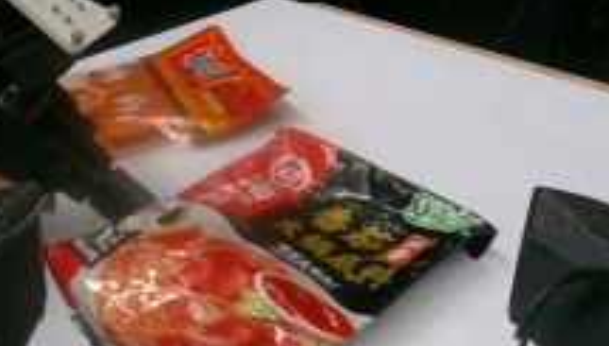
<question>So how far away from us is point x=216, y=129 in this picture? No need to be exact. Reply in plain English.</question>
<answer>The z-distance from the camera to point x=216, y=129 is 18 inches.</answer>
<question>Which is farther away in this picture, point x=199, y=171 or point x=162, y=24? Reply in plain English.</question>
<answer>Measured from the camera, the farther of point x=199, y=171 and point x=162, y=24 is point x=162, y=24.</answer>
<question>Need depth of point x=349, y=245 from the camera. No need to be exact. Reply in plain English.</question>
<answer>The z-distance from the camera to point x=349, y=245 is 13 inches.</answer>
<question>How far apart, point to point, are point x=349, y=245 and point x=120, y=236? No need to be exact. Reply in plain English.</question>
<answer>The distance from point x=349, y=245 to point x=120, y=236 is 5 inches.</answer>
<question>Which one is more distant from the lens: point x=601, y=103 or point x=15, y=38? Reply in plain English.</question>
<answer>Comparing how far point x=601, y=103 and point x=15, y=38 are from the camera, the farther is point x=601, y=103.</answer>
